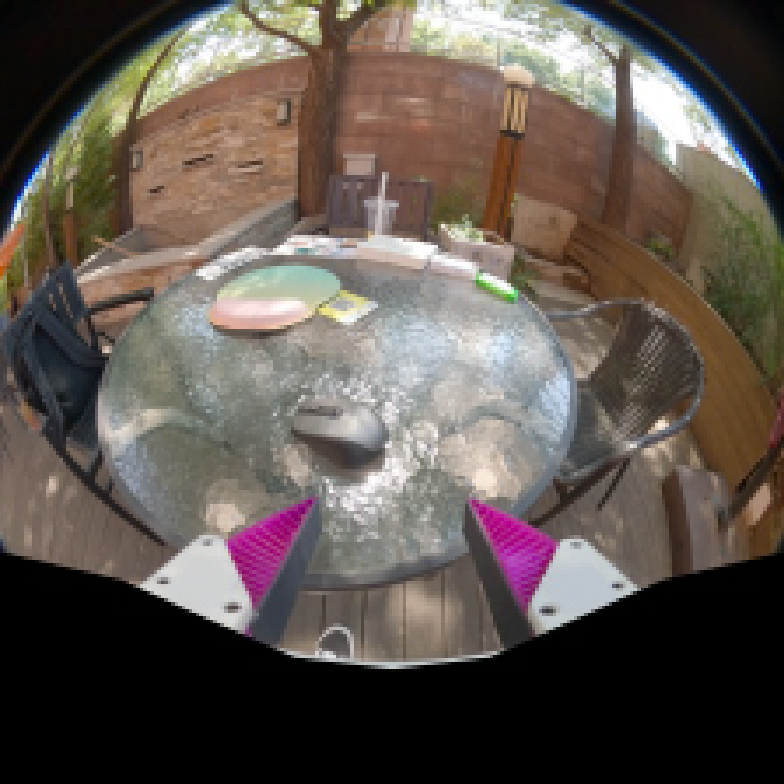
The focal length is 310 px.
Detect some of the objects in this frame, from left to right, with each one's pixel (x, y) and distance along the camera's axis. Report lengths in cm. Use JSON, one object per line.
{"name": "white paper", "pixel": [320, 243], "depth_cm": 69.2}
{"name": "black computer mouse", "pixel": [348, 432], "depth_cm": 25.7}
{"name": "yellow card", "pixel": [348, 309], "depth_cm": 46.6}
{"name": "clear plastic cup", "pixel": [390, 208], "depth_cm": 66.3}
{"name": "green marker", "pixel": [488, 281], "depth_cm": 57.5}
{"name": "potted plant", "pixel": [488, 250], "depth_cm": 170.1}
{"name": "black chair", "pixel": [652, 362], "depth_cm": 71.3}

